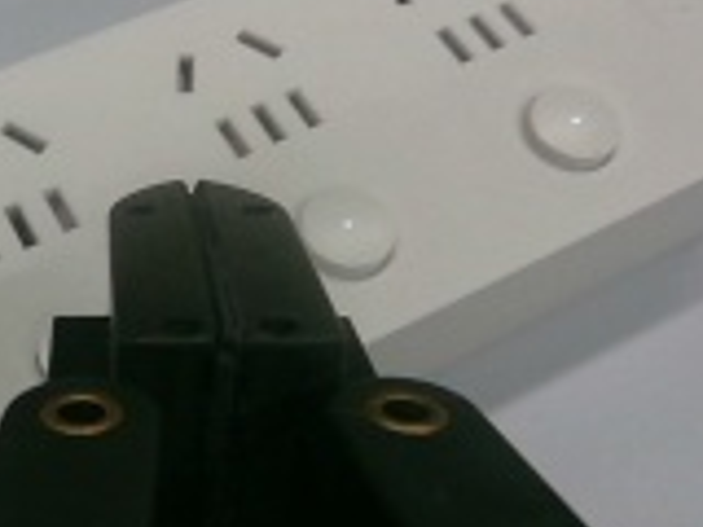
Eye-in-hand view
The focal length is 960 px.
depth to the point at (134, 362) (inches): 3
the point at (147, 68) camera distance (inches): 6
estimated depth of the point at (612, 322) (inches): 7
